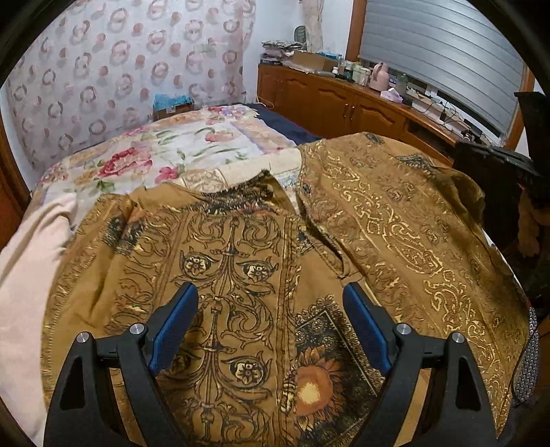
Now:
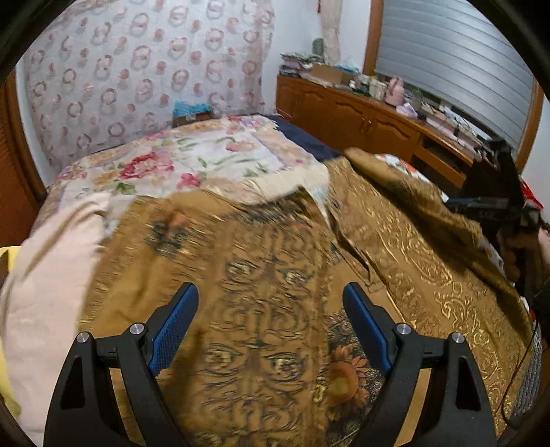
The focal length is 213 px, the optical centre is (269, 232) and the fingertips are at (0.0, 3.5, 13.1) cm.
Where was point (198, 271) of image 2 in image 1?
[153, 268]
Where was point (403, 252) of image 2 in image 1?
[385, 239]
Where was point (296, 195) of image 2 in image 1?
[259, 180]
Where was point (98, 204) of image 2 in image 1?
[63, 205]
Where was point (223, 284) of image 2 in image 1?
[178, 280]
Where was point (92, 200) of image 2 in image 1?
[58, 202]
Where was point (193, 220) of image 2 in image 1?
[150, 214]
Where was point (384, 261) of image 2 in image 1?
[362, 249]
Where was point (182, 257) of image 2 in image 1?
[135, 254]
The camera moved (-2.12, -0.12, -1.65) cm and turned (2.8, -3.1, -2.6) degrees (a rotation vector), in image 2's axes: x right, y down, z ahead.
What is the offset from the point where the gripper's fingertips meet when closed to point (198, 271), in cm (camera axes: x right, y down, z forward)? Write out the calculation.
In image 1: (153, 268)
Lens distortion: too large to triangulate
Estimated depth ≈ 14.7 cm
Right of the camera ≈ -5.1 cm
Down from the camera ≈ 2.9 cm
Offset = (right, down, depth) − fingertips = (-5.1, 2.9, 14.7) − (0.0, 3.5, 13.1) = (-5.1, -0.6, 1.6) cm
Between the fingers? no
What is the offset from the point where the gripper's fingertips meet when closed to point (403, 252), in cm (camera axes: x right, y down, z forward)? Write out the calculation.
In image 1: (385, 239)
Lens distortion: too large to triangulate
Estimated depth ≈ 17.9 cm
Right of the camera ≈ 13.2 cm
Down from the camera ≈ 2.0 cm
Offset = (right, down, depth) − fingertips = (13.2, 2.0, 17.9) − (0.0, 3.5, 13.1) = (13.2, -1.5, 4.8) cm
Between the fingers? no
